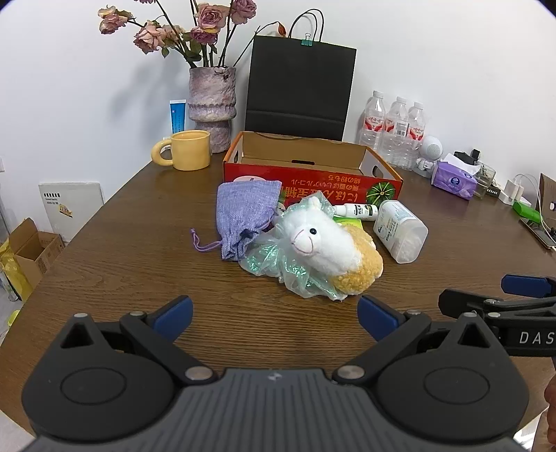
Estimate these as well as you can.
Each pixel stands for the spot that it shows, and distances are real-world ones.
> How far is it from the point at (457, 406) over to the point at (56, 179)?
It's about 1.282 metres.
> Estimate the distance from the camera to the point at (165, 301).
Maybe 0.261 metres.
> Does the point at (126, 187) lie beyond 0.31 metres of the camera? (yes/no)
yes
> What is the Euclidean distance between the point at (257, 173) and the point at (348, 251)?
About 0.240 metres, straight-line.
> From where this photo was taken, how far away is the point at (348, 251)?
It's about 0.250 metres away.
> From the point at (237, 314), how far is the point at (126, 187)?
Best guess: 0.394 metres.
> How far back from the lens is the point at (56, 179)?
The point at (56, 179) sits about 0.806 metres away.
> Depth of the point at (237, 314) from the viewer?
Maybe 0.259 metres.
